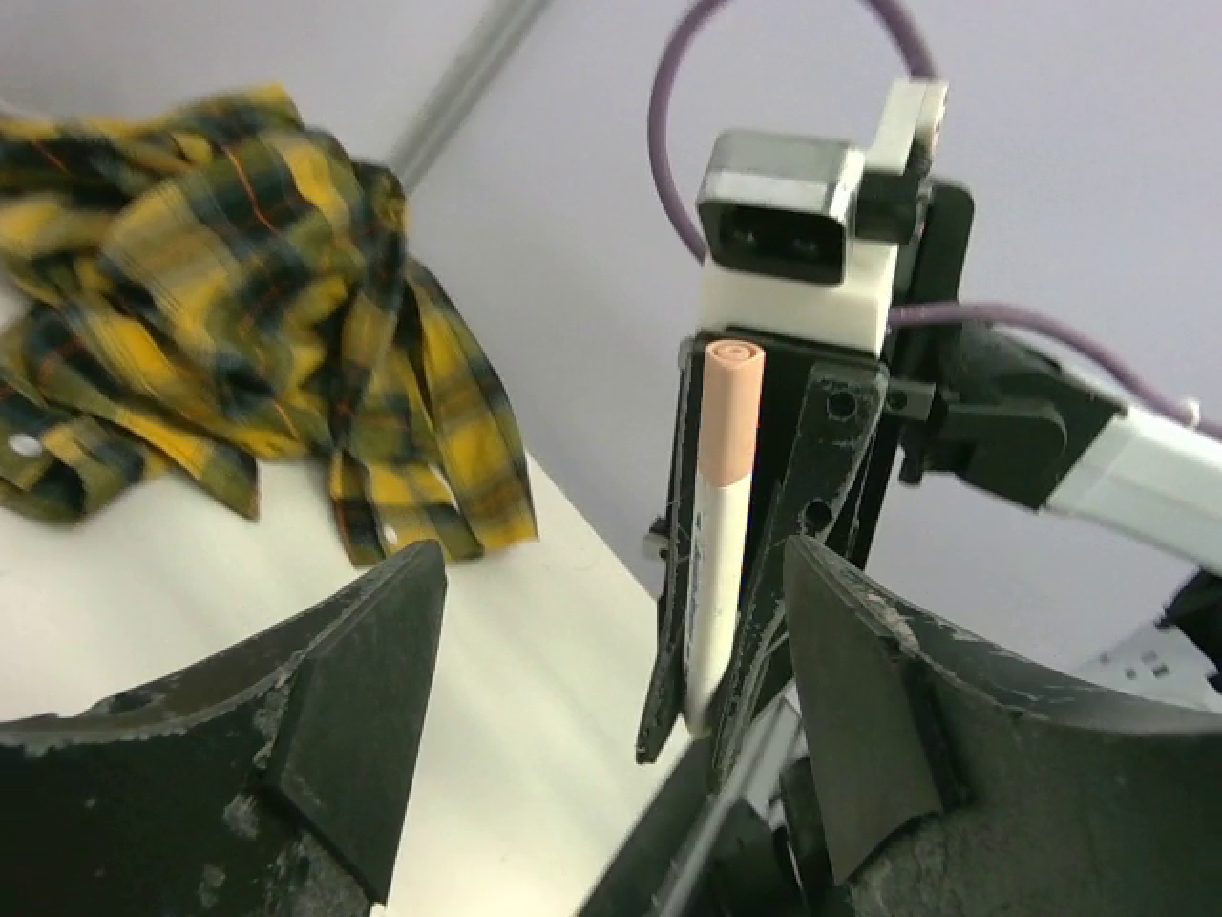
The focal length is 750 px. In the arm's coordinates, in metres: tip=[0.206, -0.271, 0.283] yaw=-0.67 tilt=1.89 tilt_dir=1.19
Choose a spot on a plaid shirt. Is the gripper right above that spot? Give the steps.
Plaid shirt: pixel (231, 314)
Going straight down, the gripper lands: below the picture
Offset right in the picture: about -0.157 m
Offset up in the picture: about 0.325 m
Picture right, in the arm's axes = (cos(yaw), sin(yaw)) = (cos(-0.67), sin(-0.67)) = (0.784, -0.621)
Picture up, in the arm's axes = (-sin(yaw), cos(yaw)) = (0.621, 0.784)
Move = offset right * picture right + offset up * picture up = -0.157 * (0.784, -0.621) + 0.325 * (0.621, 0.784) = (0.079, 0.352) m
Goal = tip + move = (0.206, -0.271) + (0.079, 0.352) = (0.285, 0.081) m
Distance to move = sqrt(0.079^2 + 0.352^2) = 0.361 m
Lined up (within 0.02 m)? 0.361 >= 0.02, so no
